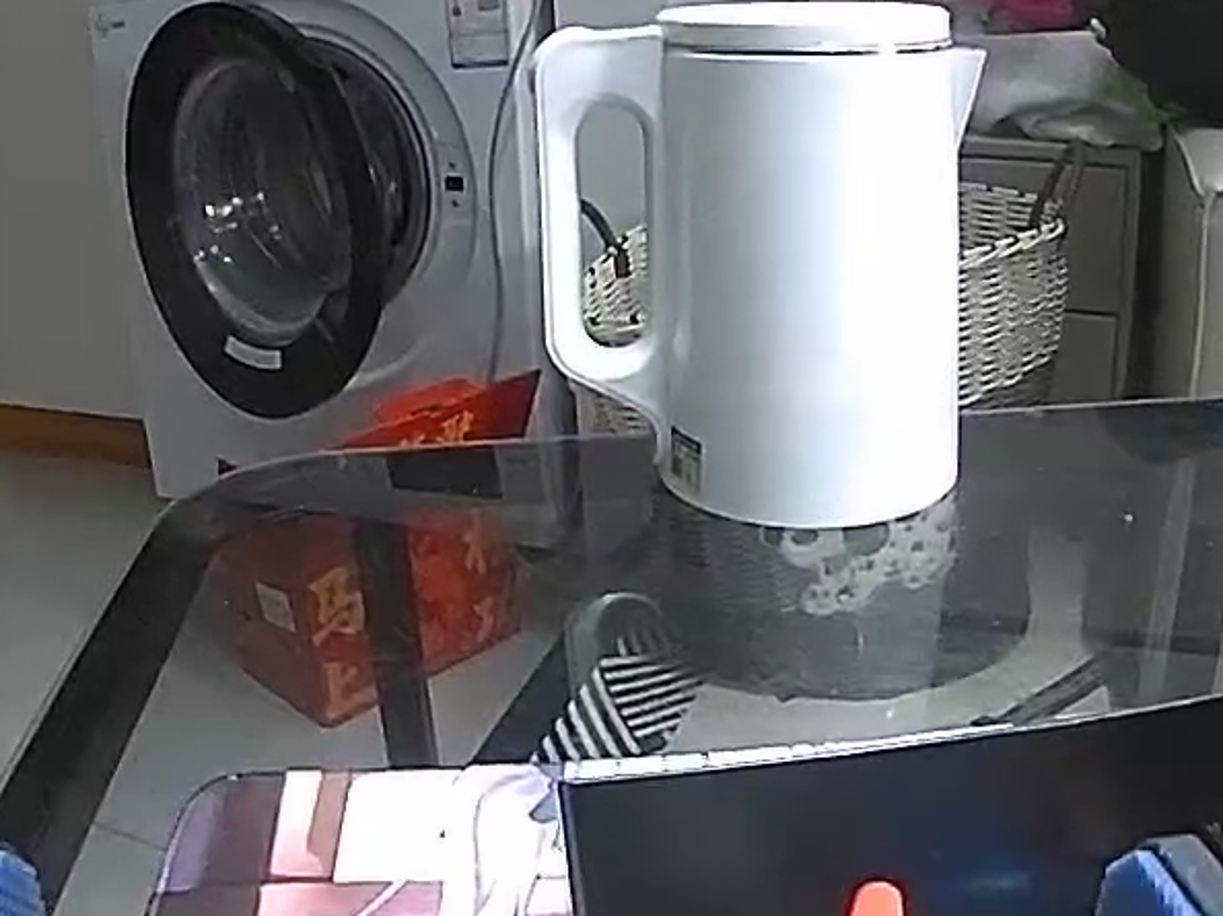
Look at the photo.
What's the distance to the white appliance at [789, 367] from the camera position? Answer in a sentence.
Along the camera's viewing axis, the white appliance at [789, 367] is 54 centimetres out.
Is the white appliance at [789, 367] more than 10 centimetres wide, edge to edge? Yes or no?
yes
Find the depth of the black box at [709, 877]. Answer in a sentence.
Measured from the camera, the black box at [709, 877] is 28 centimetres away.
